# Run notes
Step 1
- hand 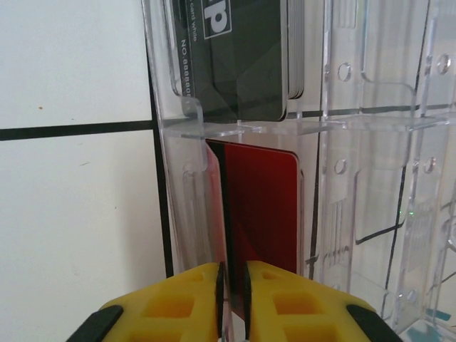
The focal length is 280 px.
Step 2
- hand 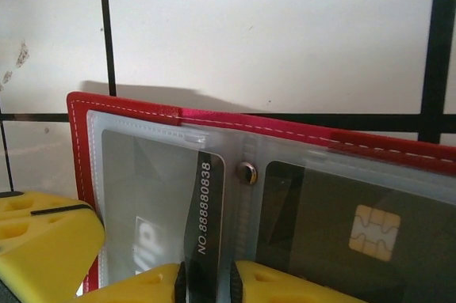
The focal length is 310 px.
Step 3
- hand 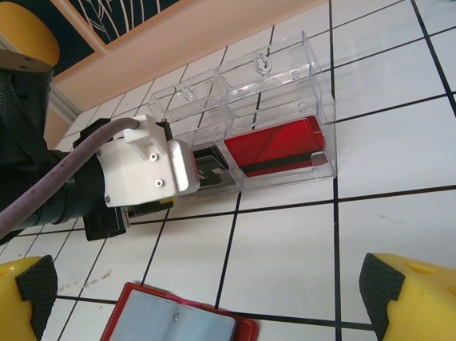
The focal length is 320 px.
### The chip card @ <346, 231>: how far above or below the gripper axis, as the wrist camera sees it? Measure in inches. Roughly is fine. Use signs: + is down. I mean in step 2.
-1

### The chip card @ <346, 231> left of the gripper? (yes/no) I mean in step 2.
No.

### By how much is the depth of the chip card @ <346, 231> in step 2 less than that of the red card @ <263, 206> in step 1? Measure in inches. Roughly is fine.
1

